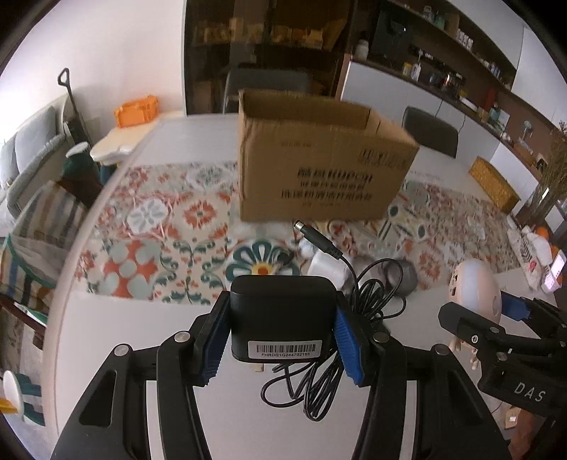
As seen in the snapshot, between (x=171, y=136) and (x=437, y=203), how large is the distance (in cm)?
69.2

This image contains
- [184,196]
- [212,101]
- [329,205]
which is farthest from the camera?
[212,101]

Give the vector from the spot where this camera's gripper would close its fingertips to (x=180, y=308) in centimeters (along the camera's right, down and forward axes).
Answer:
(-11.4, 4.2, 8.9)

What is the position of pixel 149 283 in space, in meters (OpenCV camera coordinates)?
(-0.163, 0.053, 0.231)

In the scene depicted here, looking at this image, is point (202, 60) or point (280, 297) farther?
point (202, 60)

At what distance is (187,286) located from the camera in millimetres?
238

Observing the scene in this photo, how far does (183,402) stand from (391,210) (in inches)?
16.52

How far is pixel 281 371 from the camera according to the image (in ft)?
0.632

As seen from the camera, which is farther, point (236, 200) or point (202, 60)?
point (202, 60)

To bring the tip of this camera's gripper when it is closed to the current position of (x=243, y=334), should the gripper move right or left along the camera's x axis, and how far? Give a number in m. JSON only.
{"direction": "left", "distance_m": 0.018}

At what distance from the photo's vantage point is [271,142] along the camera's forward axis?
0.211 meters

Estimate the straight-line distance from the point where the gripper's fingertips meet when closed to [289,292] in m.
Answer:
0.035

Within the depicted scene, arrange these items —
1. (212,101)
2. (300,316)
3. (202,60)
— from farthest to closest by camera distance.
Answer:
(212,101)
(202,60)
(300,316)

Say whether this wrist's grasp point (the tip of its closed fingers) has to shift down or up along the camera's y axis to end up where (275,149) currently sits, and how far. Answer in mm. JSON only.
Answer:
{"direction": "up", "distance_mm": 132}

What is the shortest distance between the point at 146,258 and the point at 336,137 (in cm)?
27.9

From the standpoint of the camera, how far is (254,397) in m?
0.172

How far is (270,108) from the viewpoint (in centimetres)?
30.4

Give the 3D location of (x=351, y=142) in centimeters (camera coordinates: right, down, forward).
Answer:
(7.9, -11.2, 22.0)

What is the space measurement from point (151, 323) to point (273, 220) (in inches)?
8.53

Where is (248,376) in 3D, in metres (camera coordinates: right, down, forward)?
(-0.033, 0.136, 0.186)

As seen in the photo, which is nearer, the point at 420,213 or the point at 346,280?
the point at 346,280

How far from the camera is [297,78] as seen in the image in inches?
30.00

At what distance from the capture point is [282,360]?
0.095 m

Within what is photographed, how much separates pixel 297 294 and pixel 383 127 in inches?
13.38

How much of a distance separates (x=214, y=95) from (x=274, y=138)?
1191 millimetres

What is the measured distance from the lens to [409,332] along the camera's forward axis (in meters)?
0.228

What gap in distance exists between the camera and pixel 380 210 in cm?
32.6
